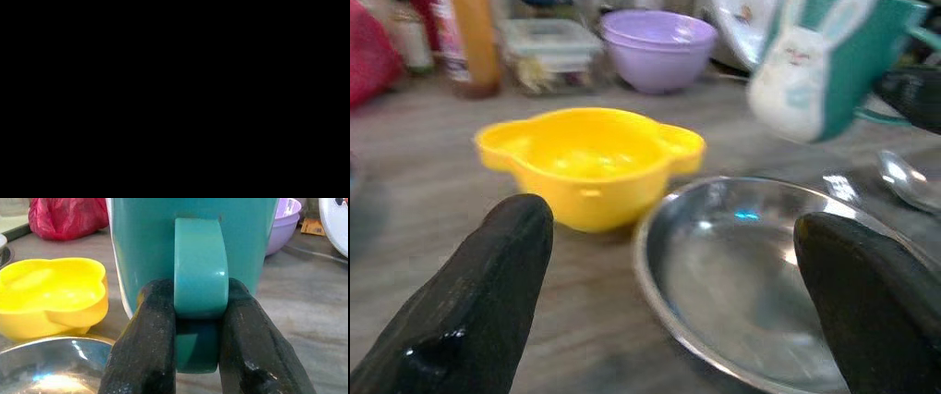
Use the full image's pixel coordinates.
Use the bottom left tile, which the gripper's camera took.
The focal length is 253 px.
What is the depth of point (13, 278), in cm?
25.8
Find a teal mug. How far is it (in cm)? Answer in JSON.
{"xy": [194, 219], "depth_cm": 9.0}
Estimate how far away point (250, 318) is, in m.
0.068
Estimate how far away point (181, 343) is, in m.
0.079
